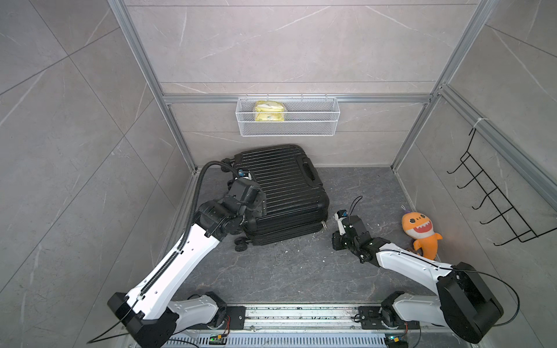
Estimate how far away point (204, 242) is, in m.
0.43
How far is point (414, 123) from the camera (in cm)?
104.5
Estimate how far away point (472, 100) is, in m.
0.77
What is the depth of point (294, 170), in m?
0.93
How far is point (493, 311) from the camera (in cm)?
42.8
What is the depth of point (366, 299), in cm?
79.6
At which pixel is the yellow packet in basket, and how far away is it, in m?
(265, 111), 0.890 m
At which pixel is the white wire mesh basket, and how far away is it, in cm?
(302, 116), 91.4 cm
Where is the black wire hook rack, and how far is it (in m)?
(489, 205), 0.706 m
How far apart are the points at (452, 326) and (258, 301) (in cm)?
58.7
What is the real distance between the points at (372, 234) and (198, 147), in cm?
99.8
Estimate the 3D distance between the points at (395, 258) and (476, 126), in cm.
55.3
